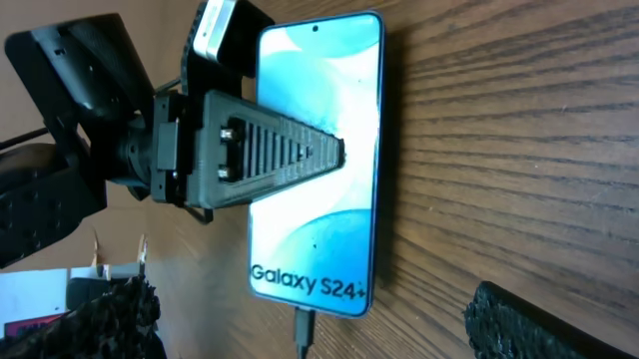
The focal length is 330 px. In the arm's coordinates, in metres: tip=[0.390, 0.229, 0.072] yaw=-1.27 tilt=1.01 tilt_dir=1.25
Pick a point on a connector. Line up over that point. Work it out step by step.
Connector: at (303, 326)
Where the gripper would land: (462, 266)
Offset right in the image ≈ -0.078 m
Offset up in the image ≈ -0.042 m
Image right, in the arm's axes = (cos(yaw), sin(yaw)) = (cos(-1.27), sin(-1.27)) = (0.296, -0.955)
Image up, in the arm's axes = (-sin(yaw), cos(yaw)) = (0.955, 0.296)
Move = offset right · image right + offset up · image up = -0.078 · (0.296, -0.955) + (-0.042) · (0.955, 0.296) = (-0.063, 0.062) m
Goal = tip + move = (0.390, 0.229) + (-0.063, 0.062) = (0.327, 0.291) m
Distance to move = √((-0.063)² + 0.062²) = 0.088 m
Lined up before the move (within 0.02 m)? 0.088 ≥ 0.02, so no
